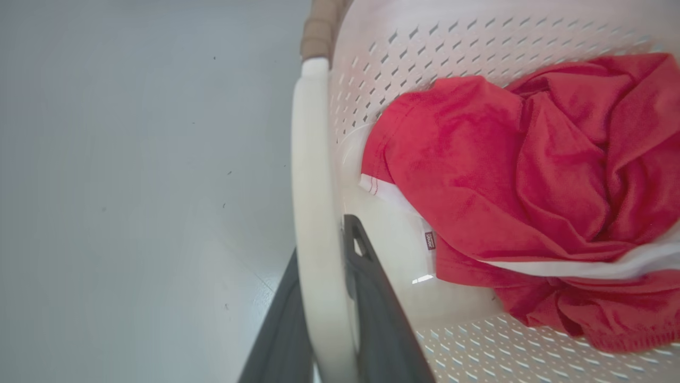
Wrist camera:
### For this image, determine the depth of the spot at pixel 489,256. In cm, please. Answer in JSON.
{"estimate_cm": 17.2}

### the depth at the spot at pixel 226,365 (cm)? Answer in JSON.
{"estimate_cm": 21.8}

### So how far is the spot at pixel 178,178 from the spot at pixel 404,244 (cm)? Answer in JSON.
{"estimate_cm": 20.1}

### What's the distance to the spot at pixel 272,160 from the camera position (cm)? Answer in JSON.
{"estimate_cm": 23.3}

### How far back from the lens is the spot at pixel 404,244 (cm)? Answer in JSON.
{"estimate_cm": 20.9}

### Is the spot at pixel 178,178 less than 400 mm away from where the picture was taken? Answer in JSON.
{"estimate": true}

